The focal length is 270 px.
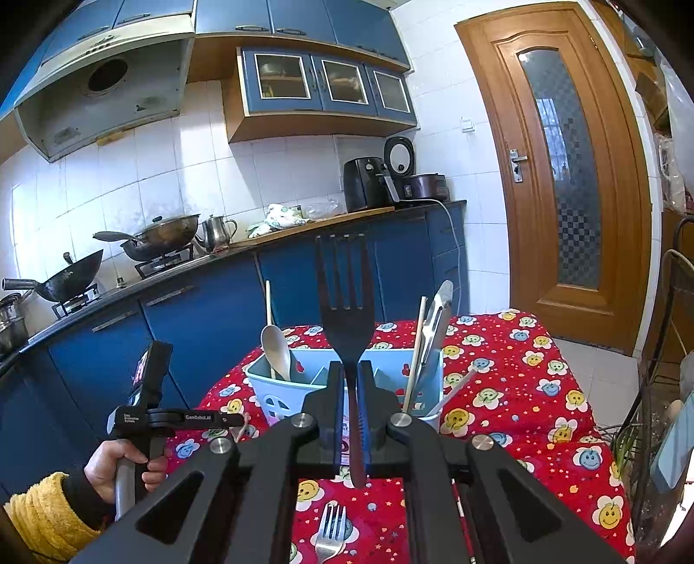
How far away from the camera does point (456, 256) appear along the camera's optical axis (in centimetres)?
143.4

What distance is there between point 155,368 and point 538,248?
60.61 inches

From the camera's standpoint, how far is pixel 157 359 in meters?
0.231

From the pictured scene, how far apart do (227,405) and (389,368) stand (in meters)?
0.277

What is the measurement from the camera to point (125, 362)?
54.6 cm

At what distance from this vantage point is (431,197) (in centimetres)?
133.3

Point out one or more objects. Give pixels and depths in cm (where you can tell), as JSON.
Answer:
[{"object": "blue basket", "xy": [269, 391], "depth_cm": 24.2}, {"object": "spoon", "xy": [276, 352], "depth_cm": 28.6}, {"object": "black fork", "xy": [345, 304]}]

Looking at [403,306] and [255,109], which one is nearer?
[255,109]

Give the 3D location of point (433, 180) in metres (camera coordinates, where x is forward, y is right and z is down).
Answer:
(1.306, 0.471, -0.664)

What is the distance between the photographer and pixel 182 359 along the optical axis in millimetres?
661

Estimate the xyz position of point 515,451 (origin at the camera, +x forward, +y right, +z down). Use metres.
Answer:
(0.202, 0.173, 0.155)

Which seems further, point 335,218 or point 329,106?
point 329,106

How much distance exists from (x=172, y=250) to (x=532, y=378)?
1.038m

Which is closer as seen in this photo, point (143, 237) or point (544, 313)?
point (143, 237)

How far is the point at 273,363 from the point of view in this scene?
282 mm

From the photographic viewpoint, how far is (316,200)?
4.577 ft

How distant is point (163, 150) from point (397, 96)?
4.364 ft

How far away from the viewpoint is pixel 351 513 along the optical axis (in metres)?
0.181
